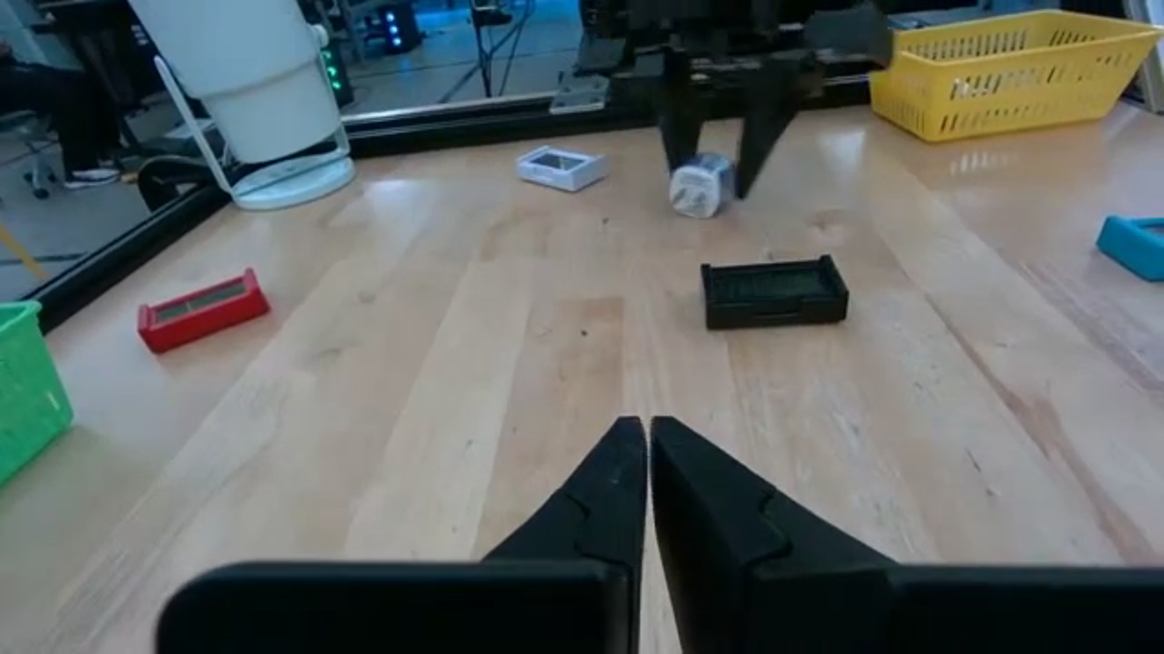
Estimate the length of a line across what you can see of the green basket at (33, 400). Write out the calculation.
Actual span ~ 6.5 cm
Edges: (36, 304), (36, 455)
Apparent span = 455 - 304 = 151 px
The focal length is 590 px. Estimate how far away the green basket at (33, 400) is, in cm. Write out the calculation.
Distance = focal length * actual span / apparent span = 590 * 6.5 / 151 = 25.4 cm
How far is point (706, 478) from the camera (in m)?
0.078
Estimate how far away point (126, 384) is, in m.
0.295
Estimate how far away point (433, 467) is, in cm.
22.2
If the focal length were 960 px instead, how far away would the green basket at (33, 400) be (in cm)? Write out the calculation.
Distance = focal length * actual span / apparent span = 960 * 6.5 / 151 = 41.3 cm
